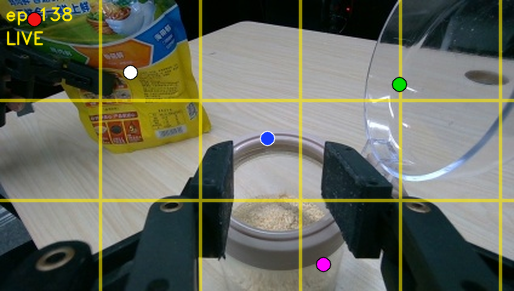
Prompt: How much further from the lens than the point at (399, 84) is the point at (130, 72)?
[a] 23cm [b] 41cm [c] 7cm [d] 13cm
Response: [d] 13cm

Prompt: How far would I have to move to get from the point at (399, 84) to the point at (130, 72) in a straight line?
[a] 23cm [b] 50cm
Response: [a] 23cm

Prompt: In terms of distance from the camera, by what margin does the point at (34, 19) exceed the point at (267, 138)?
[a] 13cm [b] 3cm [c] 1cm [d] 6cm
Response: [d] 6cm

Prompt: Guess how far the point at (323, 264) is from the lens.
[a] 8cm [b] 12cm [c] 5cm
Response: [b] 12cm

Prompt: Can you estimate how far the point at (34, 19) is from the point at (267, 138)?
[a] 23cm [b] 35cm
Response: [a] 23cm

